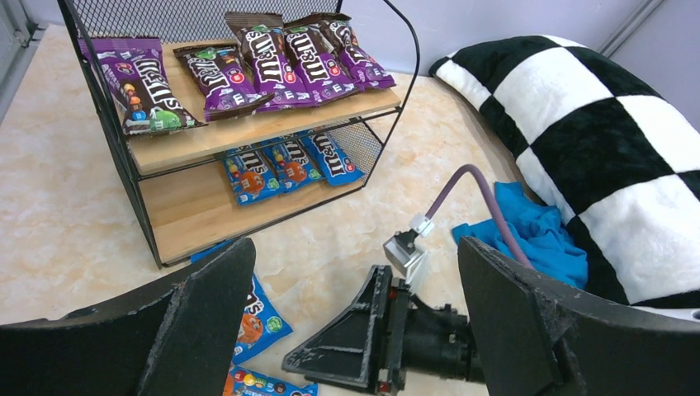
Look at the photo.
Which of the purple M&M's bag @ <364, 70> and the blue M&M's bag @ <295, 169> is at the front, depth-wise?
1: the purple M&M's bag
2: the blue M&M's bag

1

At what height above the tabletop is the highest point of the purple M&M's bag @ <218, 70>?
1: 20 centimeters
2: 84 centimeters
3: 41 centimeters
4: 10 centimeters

1

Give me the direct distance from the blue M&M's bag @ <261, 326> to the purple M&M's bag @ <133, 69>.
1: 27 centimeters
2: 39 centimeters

1

